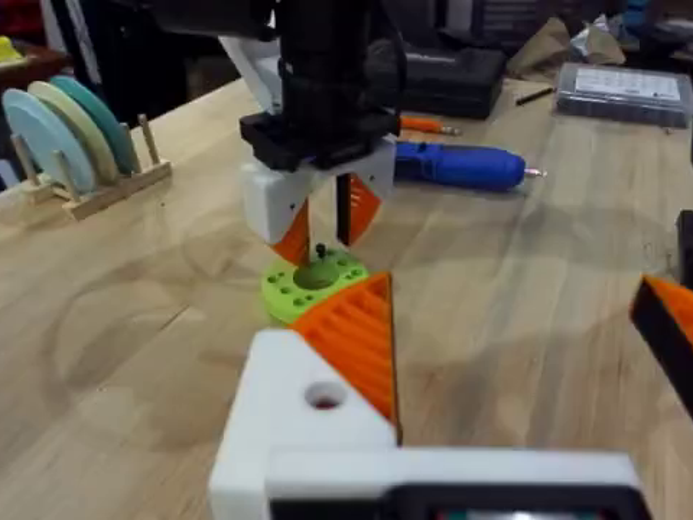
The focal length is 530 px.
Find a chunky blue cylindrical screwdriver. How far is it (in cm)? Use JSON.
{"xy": [465, 166], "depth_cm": 58.0}
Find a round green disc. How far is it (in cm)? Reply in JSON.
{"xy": [299, 288], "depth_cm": 42.6}
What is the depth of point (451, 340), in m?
0.409
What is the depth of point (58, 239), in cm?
51.3
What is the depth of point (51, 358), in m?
0.387
